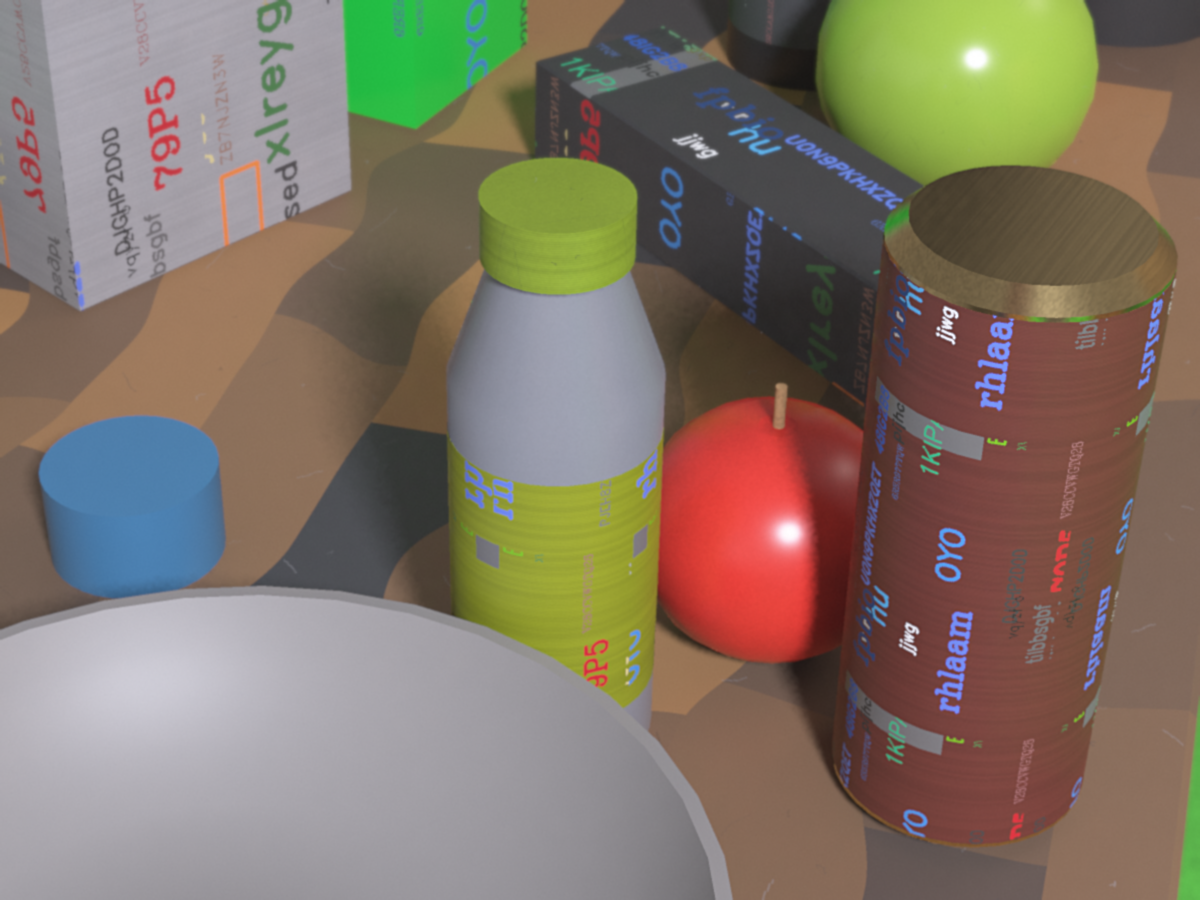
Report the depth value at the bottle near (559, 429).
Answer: 443 millimetres
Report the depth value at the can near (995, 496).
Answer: 425 millimetres
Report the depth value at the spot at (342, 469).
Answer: 587 millimetres
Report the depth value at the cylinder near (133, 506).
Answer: 532 millimetres
